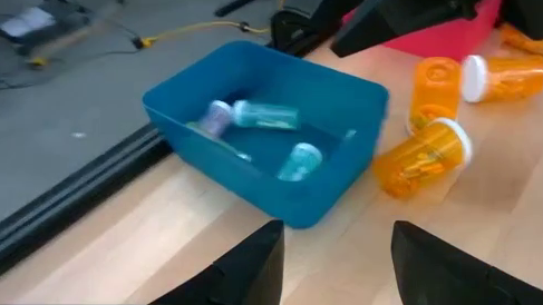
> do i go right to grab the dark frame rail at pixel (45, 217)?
no
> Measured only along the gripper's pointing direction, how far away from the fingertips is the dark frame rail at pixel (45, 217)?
Something like 6.8 inches.
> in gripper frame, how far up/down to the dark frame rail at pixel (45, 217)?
The gripper should go 3.0 inches down.
